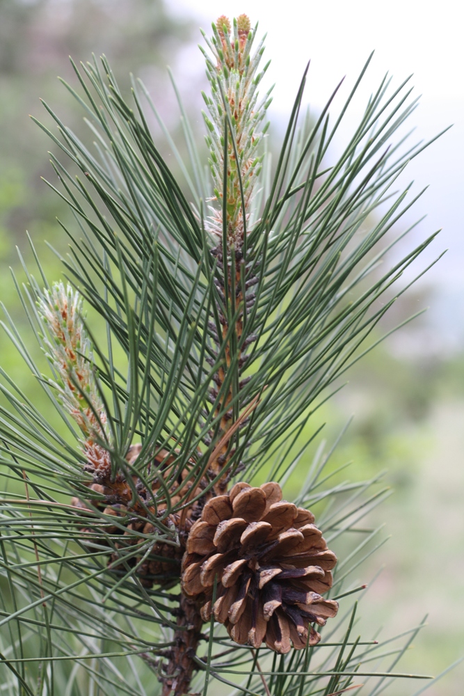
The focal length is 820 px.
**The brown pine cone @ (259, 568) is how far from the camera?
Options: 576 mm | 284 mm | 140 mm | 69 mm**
284 mm

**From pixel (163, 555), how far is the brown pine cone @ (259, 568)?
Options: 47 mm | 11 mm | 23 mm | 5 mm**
47 mm

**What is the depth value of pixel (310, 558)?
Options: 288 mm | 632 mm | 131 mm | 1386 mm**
288 mm

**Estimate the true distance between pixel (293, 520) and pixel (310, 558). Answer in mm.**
14 mm

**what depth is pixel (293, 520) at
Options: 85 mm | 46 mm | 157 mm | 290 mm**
290 mm

